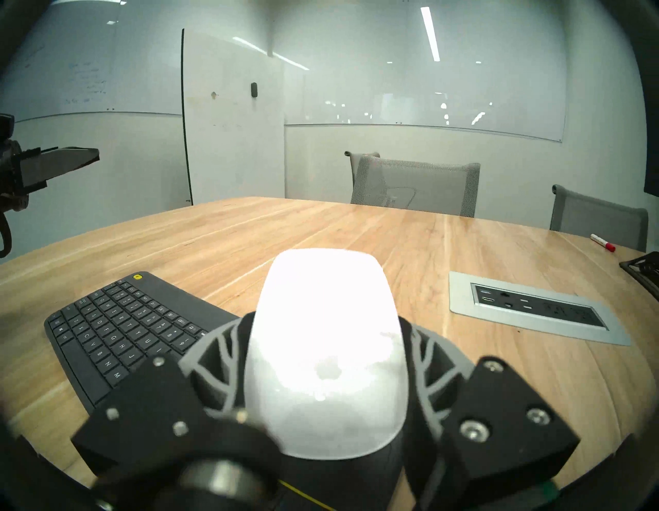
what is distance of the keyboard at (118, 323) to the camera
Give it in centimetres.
20.8 centimetres.

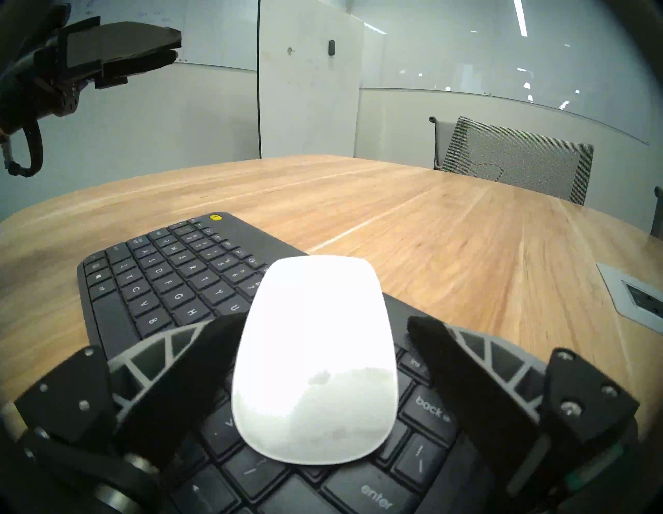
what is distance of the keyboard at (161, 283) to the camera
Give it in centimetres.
14.5 centimetres.

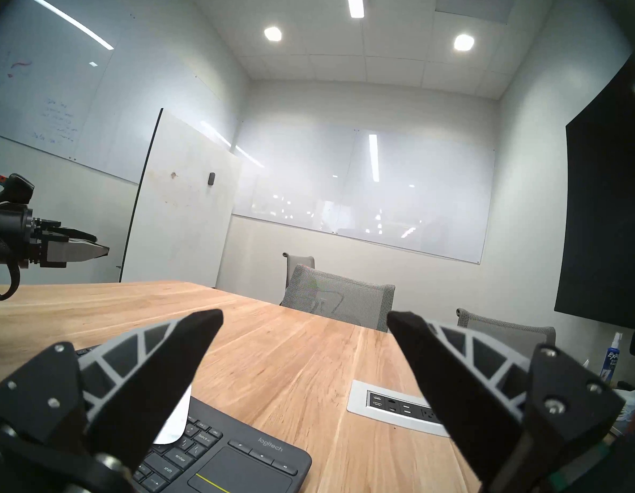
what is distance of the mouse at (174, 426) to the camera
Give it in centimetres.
22.2 centimetres.

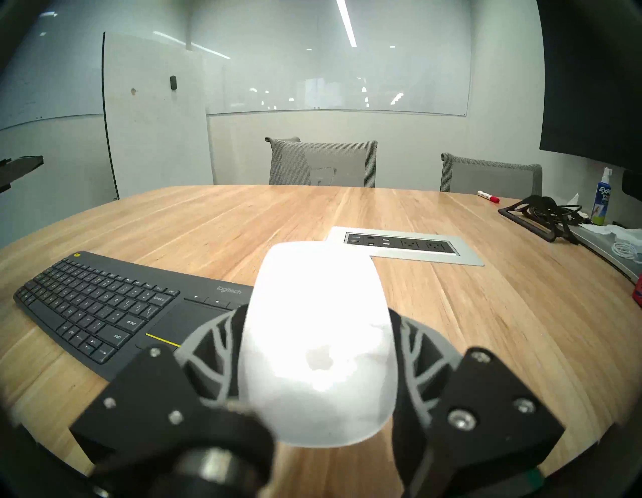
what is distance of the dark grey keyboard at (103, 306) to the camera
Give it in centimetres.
21.5 centimetres.

